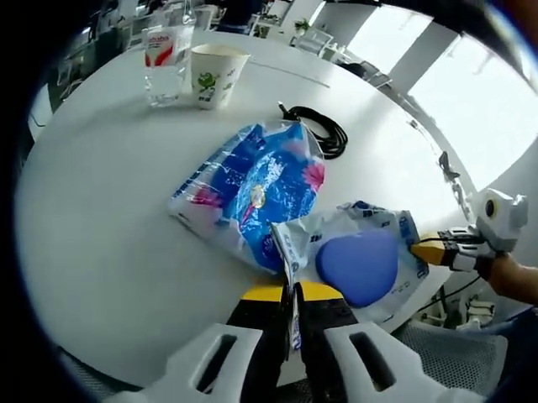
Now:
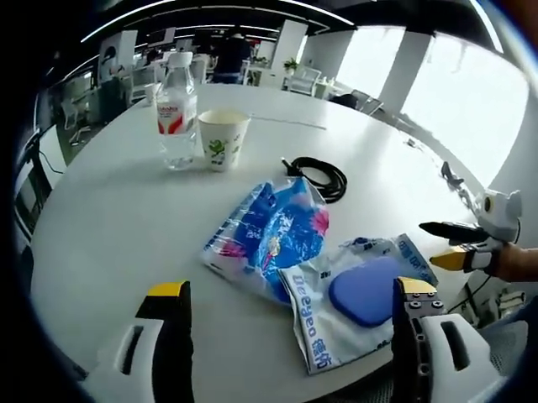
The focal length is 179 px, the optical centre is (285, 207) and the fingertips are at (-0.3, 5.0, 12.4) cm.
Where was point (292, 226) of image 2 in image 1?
[282, 175]
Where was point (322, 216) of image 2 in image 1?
[317, 169]
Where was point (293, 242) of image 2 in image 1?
[281, 194]
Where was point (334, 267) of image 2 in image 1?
[326, 231]
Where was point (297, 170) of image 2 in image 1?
[294, 117]
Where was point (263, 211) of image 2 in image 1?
[249, 156]
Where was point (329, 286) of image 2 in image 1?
[317, 253]
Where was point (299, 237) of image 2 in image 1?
[289, 189]
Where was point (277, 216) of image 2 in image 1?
[266, 160]
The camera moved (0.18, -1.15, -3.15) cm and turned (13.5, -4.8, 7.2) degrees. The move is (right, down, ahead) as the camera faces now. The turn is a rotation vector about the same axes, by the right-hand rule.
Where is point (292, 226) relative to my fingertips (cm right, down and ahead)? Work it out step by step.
Match in image 1: (282, 175)
Lens distortion: small
Corrected for the turn = (282, 175) rotated by (-13.5, 4.8, -7.2) degrees = (296, 217)
Shift in y = 217 - 226 = -9 px, too small to triangulate
Estimated depth ~ 20.3 cm
Right of the camera = (x - centre x) * depth / focal length = (292 - 285) * 20.3 / 179 = 0.8 cm
Down from the camera = (y - centre y) * depth / focal length = (226 - 207) * 20.3 / 179 = 2.2 cm
Offset = (right, down, depth) - fingertips = (0.8, 2.2, 20.3) - (-0.3, 5.0, 12.4) = (1.1, -2.8, 7.9) cm
Is that point where the fingertips would close? no
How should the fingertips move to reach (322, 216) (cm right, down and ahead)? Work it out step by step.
Match in image 1: (317, 169)
Lens distortion: small
Corrected for the turn = (317, 169) rotated by (-13.5, 4.8, -7.2) degrees = (329, 207)
Shift in y = 207 - 216 = -9 px, too small to triangulate
Estimated depth ~ 22.3 cm
Right of the camera = (x - centre x) * depth / focal length = (322 - 285) * 22.3 / 179 = 4.6 cm
Down from the camera = (y - centre y) * depth / focal length = (216 - 207) * 22.3 / 179 = 1.1 cm
Offset = (right, down, depth) - fingertips = (4.6, 1.1, 22.3) - (-0.3, 5.0, 12.4) = (4.9, -3.9, 9.9) cm
Is that point where the fingertips would close? no
